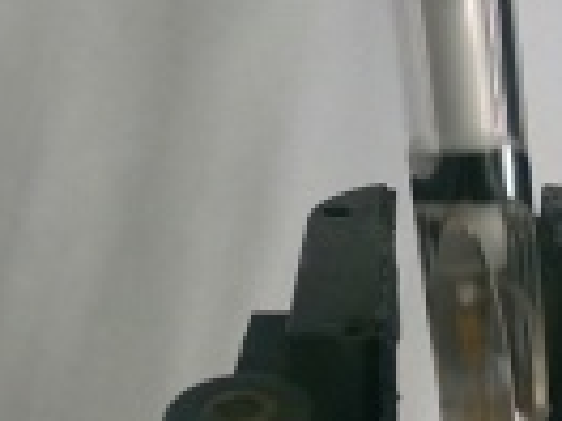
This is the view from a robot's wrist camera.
Prompt: distance camera the spot at (48, 112)
A. 13 cm B. 6 cm
Response: A. 13 cm

Prompt: 40 cm — is the spot at (325, 133) closer than that to the camera?
A. No B. Yes
Response: B. Yes

Prompt: Quick sanity check: the spot at (172, 299) more than 21 cm out from the camera?
A. Yes B. No
Response: B. No

Prompt: How much farther away does the spot at (87, 393) sit than the spot at (525, 342)?
A. 4 cm B. 6 cm C. 3 cm D. 2 cm
Response: B. 6 cm

Prompt: I'm checking: the spot at (172, 10) further than 6 cm from the camera?
A. Yes B. No
Response: A. Yes

Prompt: How far into the scene is the spot at (61, 338), counting from the camera?
A. 24 cm B. 13 cm
Response: B. 13 cm

